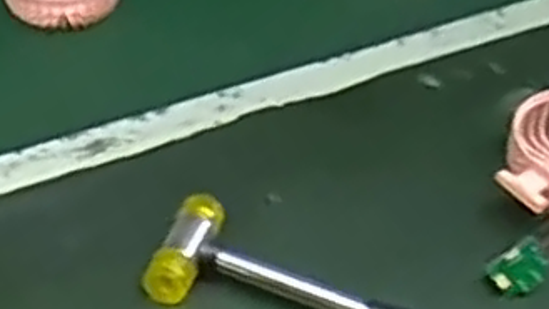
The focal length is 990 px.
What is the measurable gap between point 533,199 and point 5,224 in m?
0.289

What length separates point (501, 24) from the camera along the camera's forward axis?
2.438 feet

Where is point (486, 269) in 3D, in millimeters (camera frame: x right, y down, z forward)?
(112, 61, 542)

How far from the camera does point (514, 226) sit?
0.556m

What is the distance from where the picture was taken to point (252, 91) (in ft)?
2.175

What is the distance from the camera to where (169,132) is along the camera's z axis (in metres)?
0.595

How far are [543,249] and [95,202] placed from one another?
24.1 cm

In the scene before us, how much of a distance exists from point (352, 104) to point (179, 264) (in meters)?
0.185

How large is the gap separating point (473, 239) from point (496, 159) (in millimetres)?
73

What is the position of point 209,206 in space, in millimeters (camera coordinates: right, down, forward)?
(-35, 28, 532)

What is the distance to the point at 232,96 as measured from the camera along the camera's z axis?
64.6 centimetres

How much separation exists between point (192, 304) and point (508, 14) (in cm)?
37.6

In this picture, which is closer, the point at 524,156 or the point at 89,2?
the point at 524,156

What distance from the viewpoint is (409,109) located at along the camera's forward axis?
64.3 centimetres

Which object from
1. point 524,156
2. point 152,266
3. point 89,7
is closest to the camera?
point 152,266

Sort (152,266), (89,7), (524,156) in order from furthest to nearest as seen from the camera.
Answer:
(89,7), (524,156), (152,266)

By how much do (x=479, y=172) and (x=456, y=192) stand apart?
0.99 inches

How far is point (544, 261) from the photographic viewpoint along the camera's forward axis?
1.769 ft

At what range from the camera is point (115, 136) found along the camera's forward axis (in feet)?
1.990

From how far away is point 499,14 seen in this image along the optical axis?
754mm

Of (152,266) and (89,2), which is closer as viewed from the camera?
(152,266)

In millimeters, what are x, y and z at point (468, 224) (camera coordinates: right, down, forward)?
(108, 40, 573)

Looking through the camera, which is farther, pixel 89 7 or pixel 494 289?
pixel 89 7
